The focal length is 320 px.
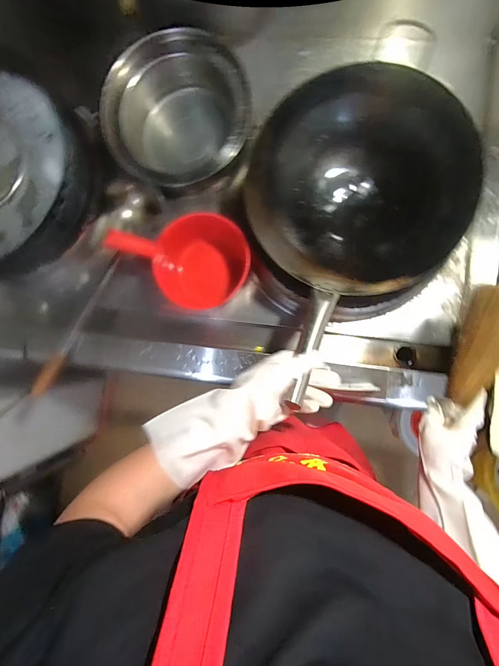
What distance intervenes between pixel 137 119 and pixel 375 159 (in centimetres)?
51.2

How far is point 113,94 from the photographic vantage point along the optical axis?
64.1 cm

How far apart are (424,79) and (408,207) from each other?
0.611 ft

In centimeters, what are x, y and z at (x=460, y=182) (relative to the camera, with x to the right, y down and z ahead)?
(33.8, -24.0, 50.6)

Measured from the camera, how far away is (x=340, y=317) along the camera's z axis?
635 millimetres

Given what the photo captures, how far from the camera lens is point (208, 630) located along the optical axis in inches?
6.02

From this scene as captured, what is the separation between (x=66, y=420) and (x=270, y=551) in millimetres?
1202

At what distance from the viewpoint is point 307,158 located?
595 millimetres

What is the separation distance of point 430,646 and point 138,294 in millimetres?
709

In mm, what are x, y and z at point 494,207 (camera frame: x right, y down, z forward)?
(458, -234, 590)

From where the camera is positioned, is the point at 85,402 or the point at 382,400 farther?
the point at 85,402

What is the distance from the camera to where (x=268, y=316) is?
686mm

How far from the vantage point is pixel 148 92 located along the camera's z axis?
66.6cm

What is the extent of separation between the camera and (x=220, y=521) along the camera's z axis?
204 millimetres

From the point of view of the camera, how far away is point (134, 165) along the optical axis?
66.4cm

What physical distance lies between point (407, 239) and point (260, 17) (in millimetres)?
605

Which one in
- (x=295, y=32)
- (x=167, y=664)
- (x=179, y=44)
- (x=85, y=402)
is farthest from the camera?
(x=85, y=402)

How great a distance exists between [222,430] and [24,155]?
622 millimetres

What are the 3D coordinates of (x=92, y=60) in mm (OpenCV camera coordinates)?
(-489, -845, 982)

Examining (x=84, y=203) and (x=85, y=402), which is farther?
(x=85, y=402)

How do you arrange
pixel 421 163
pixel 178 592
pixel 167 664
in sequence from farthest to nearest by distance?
pixel 421 163, pixel 178 592, pixel 167 664

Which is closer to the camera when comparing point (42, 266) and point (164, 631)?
point (164, 631)

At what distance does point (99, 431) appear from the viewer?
131.8 centimetres
